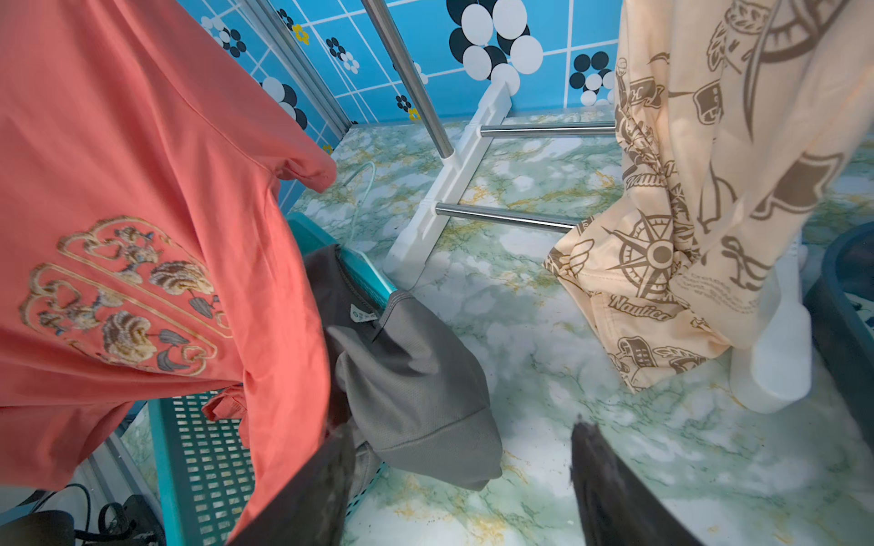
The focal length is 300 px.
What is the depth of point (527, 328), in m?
0.34
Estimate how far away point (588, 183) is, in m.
0.41
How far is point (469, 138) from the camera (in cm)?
49.5
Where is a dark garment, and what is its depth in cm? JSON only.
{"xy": [408, 374], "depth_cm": 21.3}
